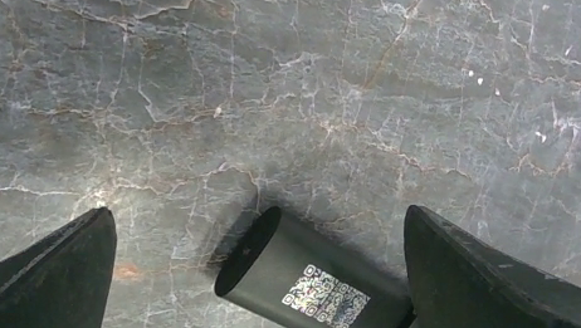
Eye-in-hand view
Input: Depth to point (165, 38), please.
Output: 0.166 m.
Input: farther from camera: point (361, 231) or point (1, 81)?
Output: Point (361, 231).
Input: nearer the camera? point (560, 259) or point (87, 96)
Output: Point (87, 96).
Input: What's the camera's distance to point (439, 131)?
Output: 0.238 m.
